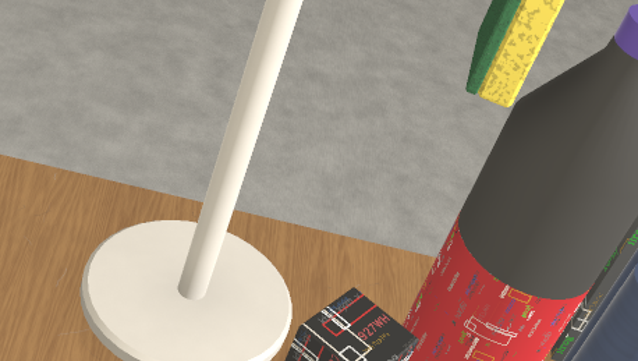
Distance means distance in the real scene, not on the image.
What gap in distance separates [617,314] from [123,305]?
0.418 metres

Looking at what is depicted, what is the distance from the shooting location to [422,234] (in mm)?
2048

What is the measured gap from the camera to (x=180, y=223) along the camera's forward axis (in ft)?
2.428

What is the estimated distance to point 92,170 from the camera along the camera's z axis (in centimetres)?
191.1

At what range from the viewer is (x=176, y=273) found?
0.702 meters

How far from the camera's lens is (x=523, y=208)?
1.781ft

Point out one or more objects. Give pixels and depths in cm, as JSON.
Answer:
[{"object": "bottle", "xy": [532, 240], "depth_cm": 54.7}]

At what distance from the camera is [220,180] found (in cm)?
62.7

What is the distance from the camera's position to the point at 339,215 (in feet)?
6.622

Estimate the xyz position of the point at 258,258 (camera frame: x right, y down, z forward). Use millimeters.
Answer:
(-42, 54, 736)

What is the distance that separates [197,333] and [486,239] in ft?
0.676

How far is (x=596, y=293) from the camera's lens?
720mm

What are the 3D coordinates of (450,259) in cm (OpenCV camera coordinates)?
(7.5, 4.6, 59.8)
